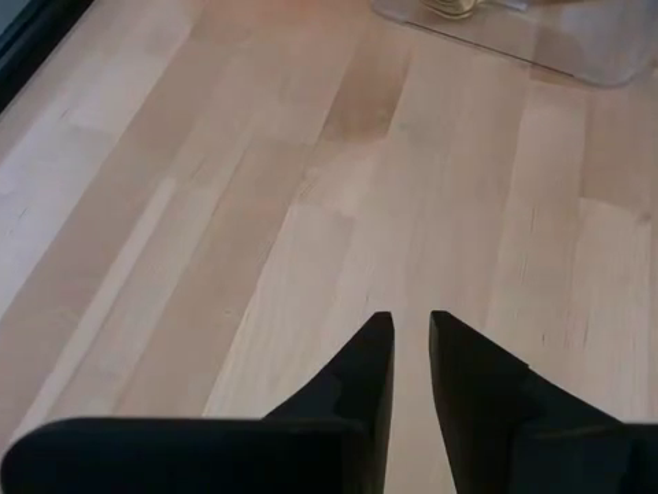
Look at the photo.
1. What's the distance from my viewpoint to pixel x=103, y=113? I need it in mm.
~351 millimetres
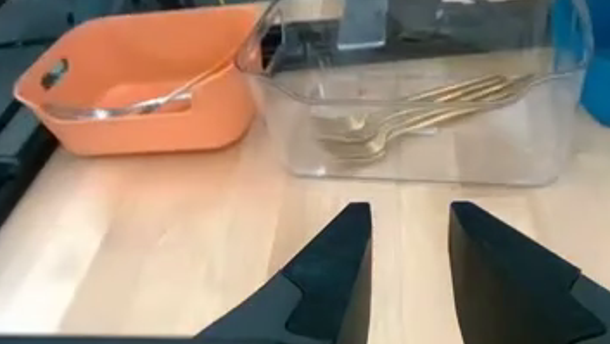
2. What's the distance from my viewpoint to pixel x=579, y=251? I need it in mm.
~358 millimetres
